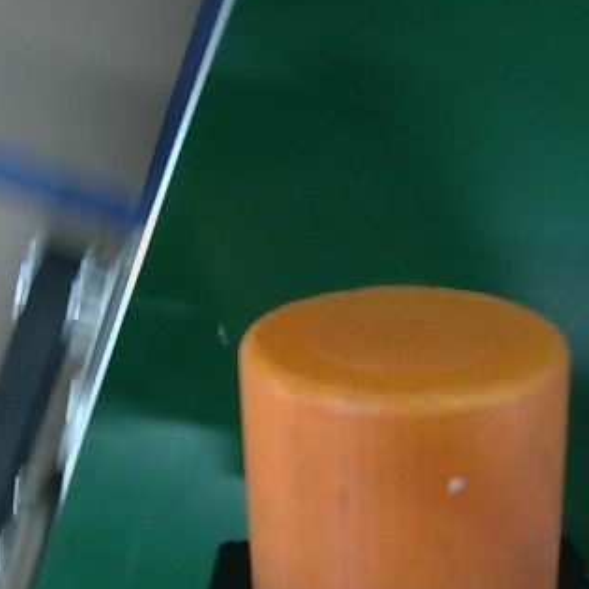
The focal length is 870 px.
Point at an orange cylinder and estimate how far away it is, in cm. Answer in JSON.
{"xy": [404, 406], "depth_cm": 10.6}
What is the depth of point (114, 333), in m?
0.181
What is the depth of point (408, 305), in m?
0.133
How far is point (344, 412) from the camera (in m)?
0.107
